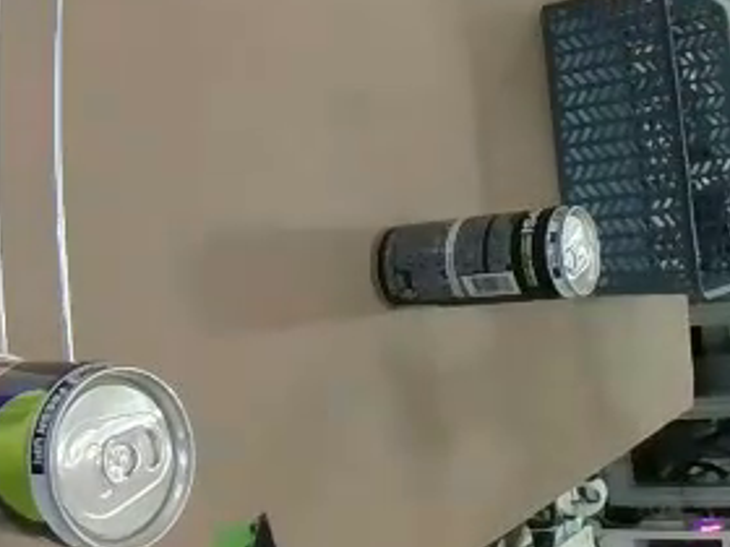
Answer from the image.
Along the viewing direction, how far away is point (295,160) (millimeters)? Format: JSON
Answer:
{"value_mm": 566}
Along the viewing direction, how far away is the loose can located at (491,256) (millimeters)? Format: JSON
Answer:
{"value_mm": 550}
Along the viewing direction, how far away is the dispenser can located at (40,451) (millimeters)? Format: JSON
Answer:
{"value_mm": 250}
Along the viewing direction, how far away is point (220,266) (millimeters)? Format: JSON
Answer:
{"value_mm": 509}
